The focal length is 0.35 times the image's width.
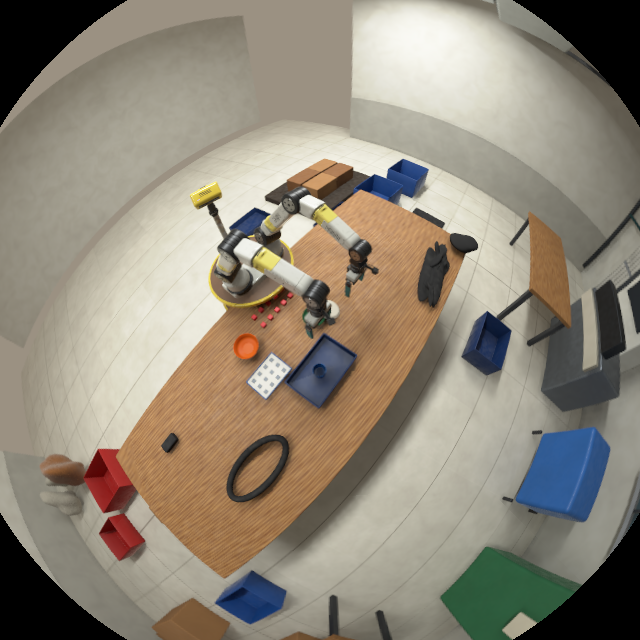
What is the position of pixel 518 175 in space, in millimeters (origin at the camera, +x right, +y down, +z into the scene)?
(3742, -2724, 2412)

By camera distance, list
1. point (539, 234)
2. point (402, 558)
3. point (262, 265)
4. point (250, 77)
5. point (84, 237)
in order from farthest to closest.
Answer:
point (250, 77) > point (84, 237) > point (539, 234) > point (402, 558) > point (262, 265)

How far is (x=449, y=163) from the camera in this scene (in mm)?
3312

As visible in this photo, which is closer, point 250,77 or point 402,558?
point 402,558

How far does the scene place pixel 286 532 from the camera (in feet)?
4.351

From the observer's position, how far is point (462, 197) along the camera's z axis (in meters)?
3.101

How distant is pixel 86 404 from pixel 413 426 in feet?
13.404

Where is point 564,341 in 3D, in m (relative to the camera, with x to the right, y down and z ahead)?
(2.988, 0.263, 1.564)

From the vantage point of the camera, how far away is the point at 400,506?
1.395 m

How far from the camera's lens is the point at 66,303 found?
2535 millimetres

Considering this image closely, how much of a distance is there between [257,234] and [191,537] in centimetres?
186.9

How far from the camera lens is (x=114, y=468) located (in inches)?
49.30

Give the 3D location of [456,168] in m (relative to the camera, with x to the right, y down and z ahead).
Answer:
(2.812, -3.121, 3.295)

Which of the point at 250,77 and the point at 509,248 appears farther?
the point at 250,77

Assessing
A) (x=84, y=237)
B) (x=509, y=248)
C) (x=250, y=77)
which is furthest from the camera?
(x=250, y=77)

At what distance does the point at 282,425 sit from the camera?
41.27 inches

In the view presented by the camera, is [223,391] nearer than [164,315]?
Yes

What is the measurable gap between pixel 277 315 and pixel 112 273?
3.720m

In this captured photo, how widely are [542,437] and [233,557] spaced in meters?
2.909

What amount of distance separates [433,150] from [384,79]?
1.856m

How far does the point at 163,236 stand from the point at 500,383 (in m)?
5.059

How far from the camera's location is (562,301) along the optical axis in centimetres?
138.0

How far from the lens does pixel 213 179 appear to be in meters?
3.553
